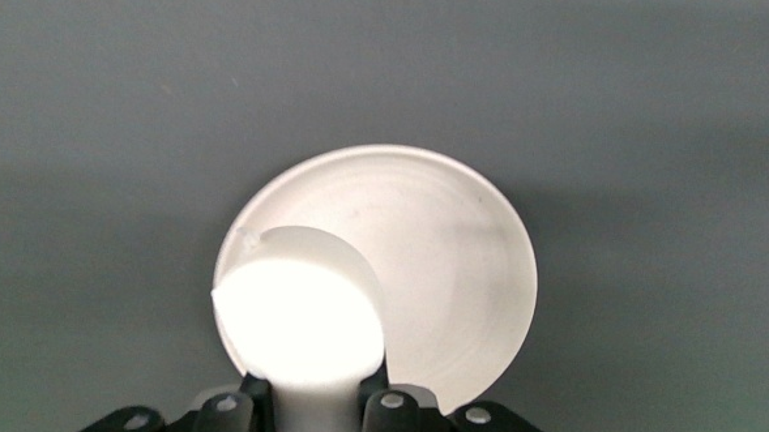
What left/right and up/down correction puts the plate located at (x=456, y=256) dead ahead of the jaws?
7.6 cm right and 0.8 cm up, roughly.
